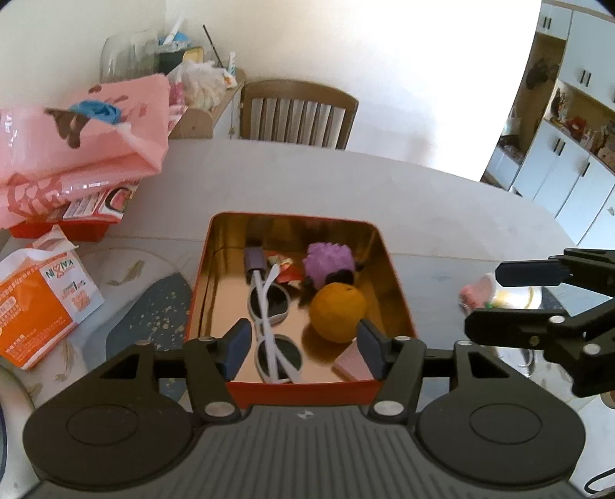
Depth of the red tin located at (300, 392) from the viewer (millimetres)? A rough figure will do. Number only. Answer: 184
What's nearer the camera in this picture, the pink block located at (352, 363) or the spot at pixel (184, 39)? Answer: pink block located at (352, 363)
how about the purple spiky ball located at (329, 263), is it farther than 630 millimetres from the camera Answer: no
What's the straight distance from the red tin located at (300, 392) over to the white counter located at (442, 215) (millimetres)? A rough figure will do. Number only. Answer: 424
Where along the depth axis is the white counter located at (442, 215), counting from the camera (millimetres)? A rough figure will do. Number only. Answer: 478
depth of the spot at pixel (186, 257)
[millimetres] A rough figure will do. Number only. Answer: 323
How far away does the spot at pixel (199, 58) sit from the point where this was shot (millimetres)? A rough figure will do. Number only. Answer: 716
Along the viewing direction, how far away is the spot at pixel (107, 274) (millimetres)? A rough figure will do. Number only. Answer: 283
